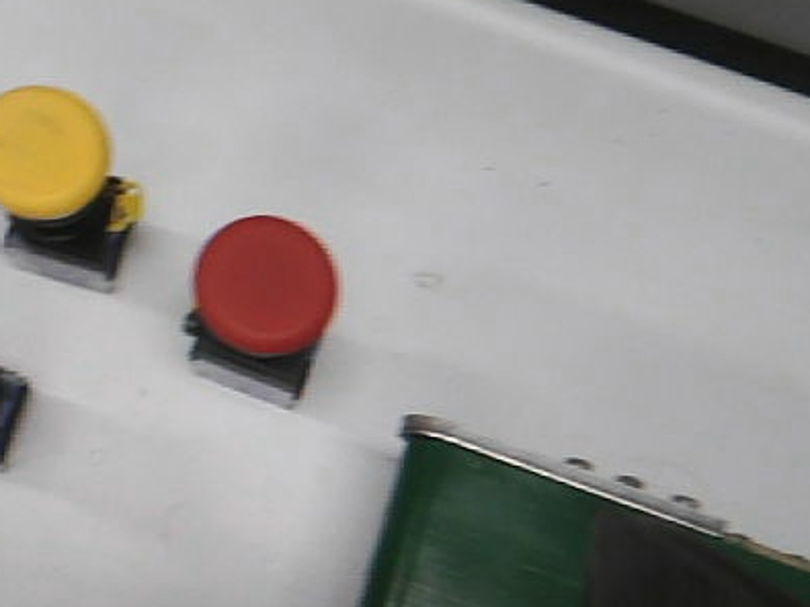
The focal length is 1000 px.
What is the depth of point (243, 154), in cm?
35.0
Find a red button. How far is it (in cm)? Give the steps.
Pixel: (263, 277)
Opposite edges: (195, 285), (337, 285)
Apparent size = 337 − 195 = 142 px
Physical size ≈ 3.7 cm
Distance = focal length × physical size / apparent size = 1000 × 3.7 / 142 = 26.1 cm
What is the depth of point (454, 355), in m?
0.33
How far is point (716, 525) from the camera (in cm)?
25.3
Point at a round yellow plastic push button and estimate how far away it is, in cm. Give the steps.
Pixel: (42, 150)
Opposite edges: (39, 87), (39, 218)
Apparent size = 218 − 87 = 131 px
Physical size ≈ 3.6 cm
Distance = focal length × physical size / apparent size = 1000 × 3.6 / 131 = 27.5 cm
